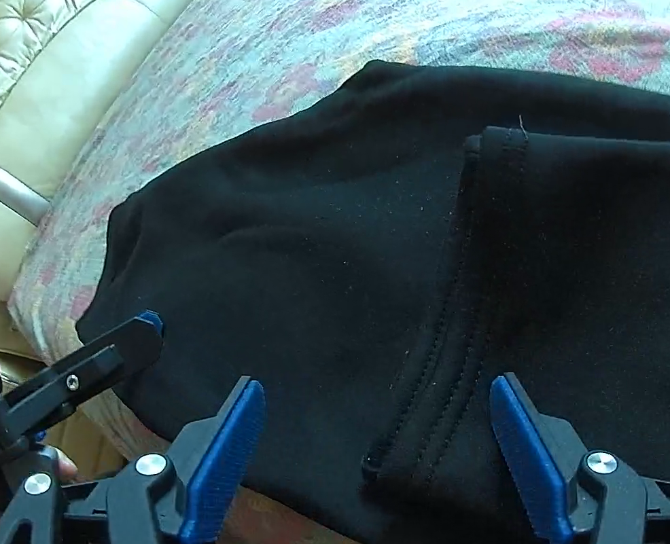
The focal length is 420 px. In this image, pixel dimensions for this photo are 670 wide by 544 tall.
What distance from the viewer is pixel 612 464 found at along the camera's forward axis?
0.065 metres

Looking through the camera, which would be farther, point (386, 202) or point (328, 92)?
point (328, 92)

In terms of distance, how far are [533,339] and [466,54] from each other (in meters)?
0.179

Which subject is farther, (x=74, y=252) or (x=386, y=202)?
(x=74, y=252)

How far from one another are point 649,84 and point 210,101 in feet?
1.444

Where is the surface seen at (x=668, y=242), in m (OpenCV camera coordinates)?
(0.106, -0.010, 0.103)

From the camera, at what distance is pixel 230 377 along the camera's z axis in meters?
0.197

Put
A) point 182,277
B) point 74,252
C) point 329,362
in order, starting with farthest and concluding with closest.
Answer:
point 74,252 > point 182,277 > point 329,362

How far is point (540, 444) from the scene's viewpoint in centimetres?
7.9

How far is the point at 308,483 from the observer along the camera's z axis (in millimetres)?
147

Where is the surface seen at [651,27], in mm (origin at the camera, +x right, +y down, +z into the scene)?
(163, -134, 145)

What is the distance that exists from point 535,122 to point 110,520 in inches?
7.47

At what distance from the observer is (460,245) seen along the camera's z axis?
0.141 m

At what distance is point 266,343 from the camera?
191mm

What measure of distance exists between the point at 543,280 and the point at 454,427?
56mm

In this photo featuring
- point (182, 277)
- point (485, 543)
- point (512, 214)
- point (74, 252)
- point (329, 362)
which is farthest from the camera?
point (74, 252)

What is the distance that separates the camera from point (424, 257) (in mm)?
158

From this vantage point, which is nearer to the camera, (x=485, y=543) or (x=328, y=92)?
(x=485, y=543)

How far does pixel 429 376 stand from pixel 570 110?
0.121 meters

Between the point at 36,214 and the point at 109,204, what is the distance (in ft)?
1.841

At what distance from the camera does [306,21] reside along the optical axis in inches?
15.80

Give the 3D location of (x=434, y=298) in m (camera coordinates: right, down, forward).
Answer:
(0.035, 0.009, 0.146)

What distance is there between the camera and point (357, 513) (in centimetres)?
13.1
